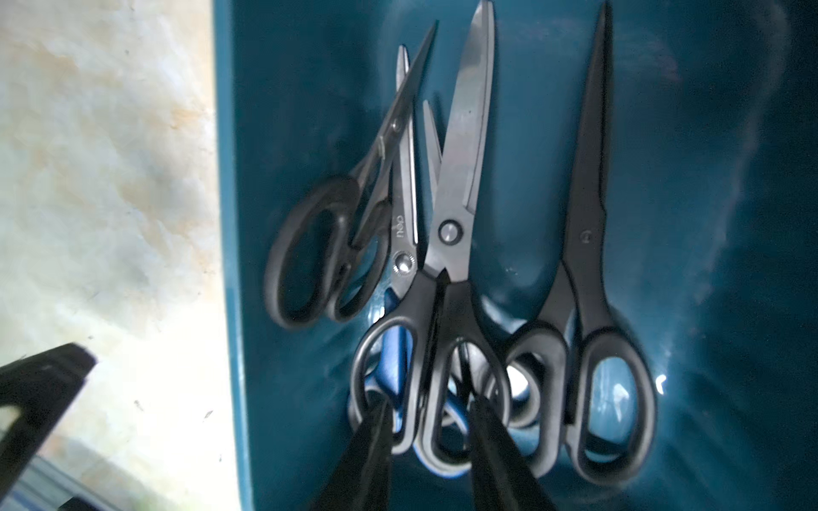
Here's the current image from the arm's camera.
Input: Distance from the jaw tips to the scissors @ (336,197) along the approach axis? Give it in cm.
Output: roughly 2.9 cm
Input: How far apart sideways are the gripper tips and the scissors @ (336,197), and in what direction? Give it in cm.
Output: left 2.8 cm
Input: Vertical offset of the scissors @ (336,197) w.r.t. gripper axis, gripper frame. Give it in cm.
Output: up 6.0 cm
